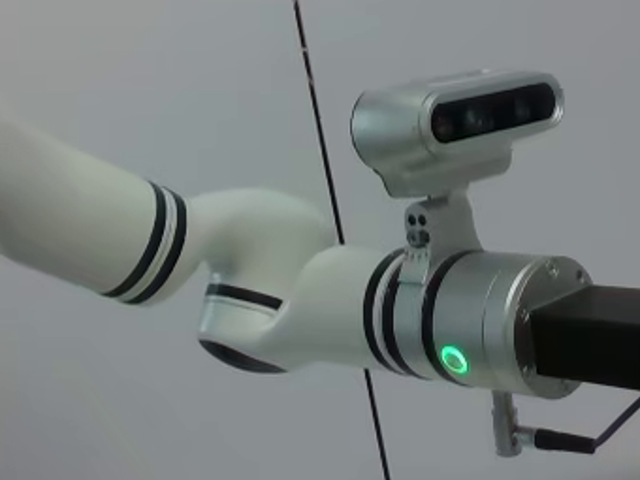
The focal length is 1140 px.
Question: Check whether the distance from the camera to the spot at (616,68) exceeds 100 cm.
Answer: Nope.

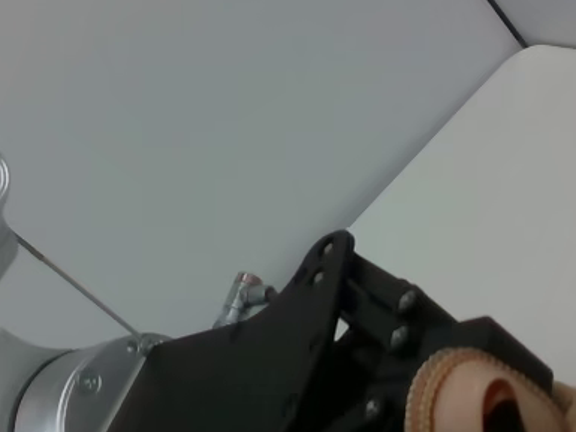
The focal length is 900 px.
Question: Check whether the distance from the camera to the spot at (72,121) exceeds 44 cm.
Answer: Yep.

